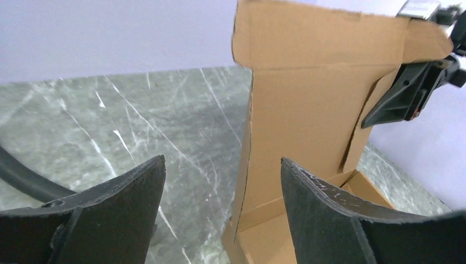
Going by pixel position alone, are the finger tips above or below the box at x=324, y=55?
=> below
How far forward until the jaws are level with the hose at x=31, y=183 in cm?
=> about 4.7 centimeters
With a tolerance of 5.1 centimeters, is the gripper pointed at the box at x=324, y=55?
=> no
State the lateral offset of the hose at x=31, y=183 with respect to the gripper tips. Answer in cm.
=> 23.4 centimeters to the left
